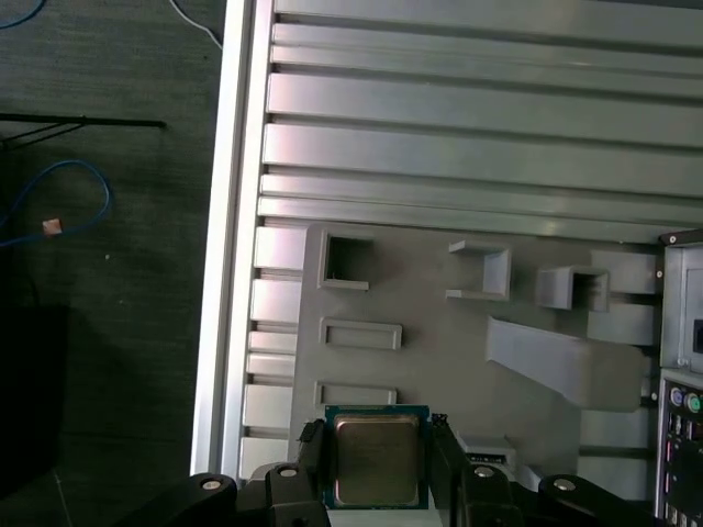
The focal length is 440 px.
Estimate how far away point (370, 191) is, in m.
0.335
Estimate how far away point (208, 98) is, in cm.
119.5
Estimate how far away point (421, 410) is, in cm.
15.7
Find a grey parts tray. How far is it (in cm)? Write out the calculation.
Location: (387, 340)
Endpoints: (451, 421), (463, 233)
Size in pixels = √((463 − 451)² + (421 − 233)²) = 188 px
True size ≈ 14.3 cm
Depth = focal length × true size ÷ size in pixels = 440 × 14.3 ÷ 188 = 33.5 cm
